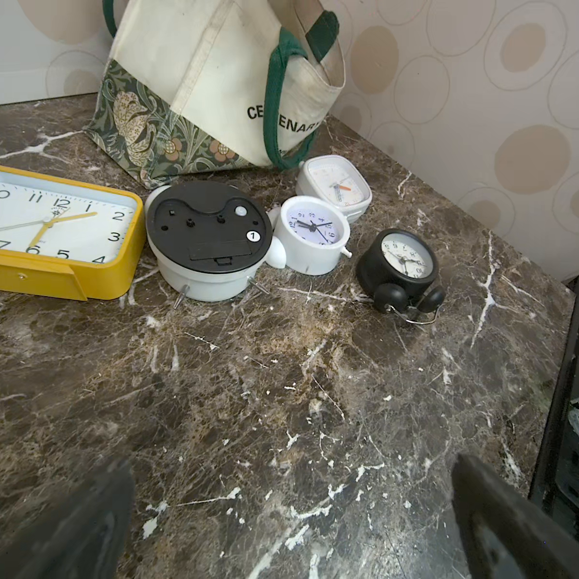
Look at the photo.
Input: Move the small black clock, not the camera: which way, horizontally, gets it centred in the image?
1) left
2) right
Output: 1
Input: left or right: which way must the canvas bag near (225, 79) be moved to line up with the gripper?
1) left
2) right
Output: 2
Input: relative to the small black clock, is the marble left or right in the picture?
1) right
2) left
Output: 2
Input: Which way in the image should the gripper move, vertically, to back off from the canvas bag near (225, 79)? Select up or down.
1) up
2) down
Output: 2
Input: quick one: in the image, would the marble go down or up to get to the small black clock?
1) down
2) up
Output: 2
